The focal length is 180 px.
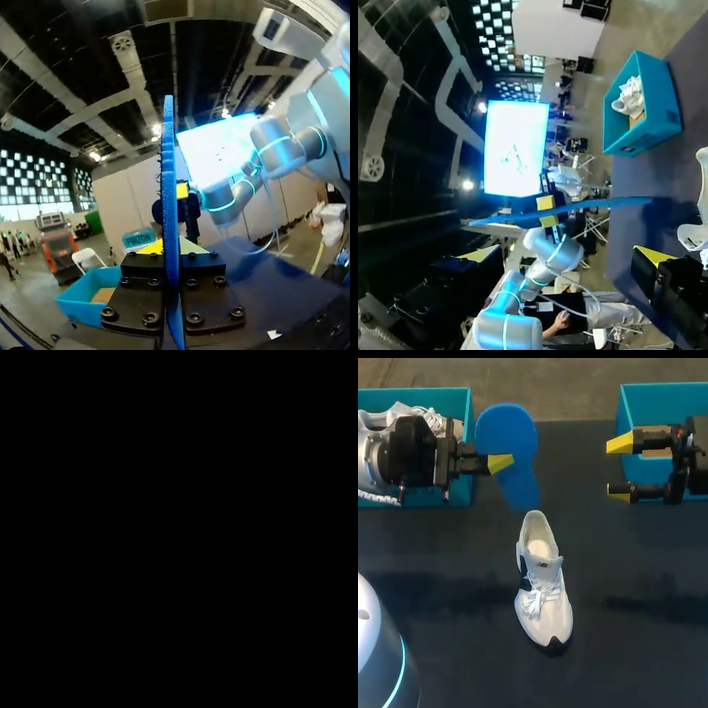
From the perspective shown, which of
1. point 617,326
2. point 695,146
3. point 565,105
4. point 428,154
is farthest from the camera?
point 565,105

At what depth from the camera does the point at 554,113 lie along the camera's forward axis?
6147 millimetres

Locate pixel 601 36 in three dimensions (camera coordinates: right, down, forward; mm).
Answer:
(1765, -4193, 3886)

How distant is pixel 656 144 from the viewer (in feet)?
1.732

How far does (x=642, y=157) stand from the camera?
0.638m

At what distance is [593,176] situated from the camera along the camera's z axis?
3994 mm

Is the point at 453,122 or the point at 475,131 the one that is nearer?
the point at 453,122

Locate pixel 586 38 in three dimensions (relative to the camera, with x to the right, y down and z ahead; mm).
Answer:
(1415, -4274, 4226)

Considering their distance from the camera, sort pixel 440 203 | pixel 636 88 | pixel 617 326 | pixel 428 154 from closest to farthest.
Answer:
pixel 636 88 < pixel 617 326 < pixel 428 154 < pixel 440 203

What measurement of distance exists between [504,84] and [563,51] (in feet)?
8.686

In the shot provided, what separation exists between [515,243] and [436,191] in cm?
333.2

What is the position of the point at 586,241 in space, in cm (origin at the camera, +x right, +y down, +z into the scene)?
(96.2, 123.3, 302.2)

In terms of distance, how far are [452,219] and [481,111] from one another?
162.79 inches

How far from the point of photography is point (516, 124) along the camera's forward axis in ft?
5.884

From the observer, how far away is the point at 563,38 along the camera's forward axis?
4410 millimetres

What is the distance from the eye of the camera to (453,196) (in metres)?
5.851

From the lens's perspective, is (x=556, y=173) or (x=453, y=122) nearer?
(x=556, y=173)

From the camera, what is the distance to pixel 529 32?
14.541ft

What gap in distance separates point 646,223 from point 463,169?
6378 mm

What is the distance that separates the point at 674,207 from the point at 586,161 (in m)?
3.900

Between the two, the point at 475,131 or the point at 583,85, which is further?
the point at 475,131

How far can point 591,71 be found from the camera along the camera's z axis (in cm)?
496.9

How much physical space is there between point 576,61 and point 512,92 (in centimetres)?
271.6
